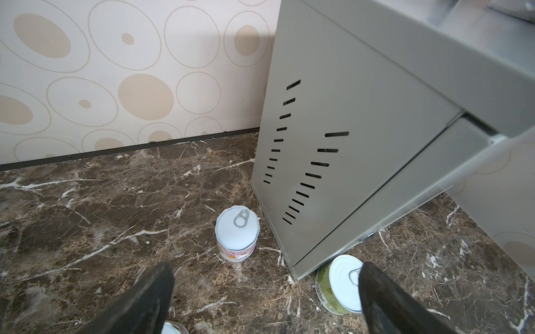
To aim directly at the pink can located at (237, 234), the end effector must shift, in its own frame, down.
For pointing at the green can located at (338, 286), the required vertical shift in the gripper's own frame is down.
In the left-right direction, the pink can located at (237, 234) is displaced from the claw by 1.7 inches left.
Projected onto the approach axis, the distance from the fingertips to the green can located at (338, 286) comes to 4.6 inches.
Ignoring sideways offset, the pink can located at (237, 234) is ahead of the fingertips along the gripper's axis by 6.6 inches.
